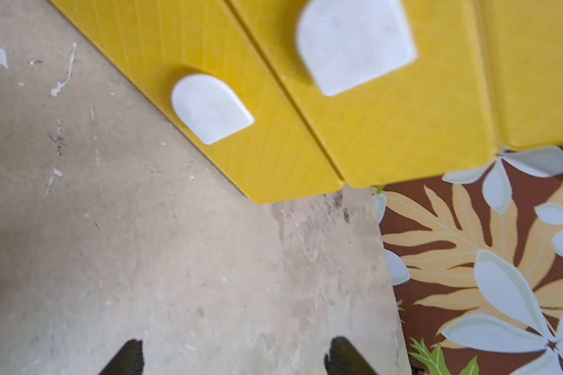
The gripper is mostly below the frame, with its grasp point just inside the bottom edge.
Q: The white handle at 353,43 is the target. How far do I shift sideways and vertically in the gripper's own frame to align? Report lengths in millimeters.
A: 36 mm right; 82 mm up.
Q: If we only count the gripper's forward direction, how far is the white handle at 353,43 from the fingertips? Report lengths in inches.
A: 1.7 in.
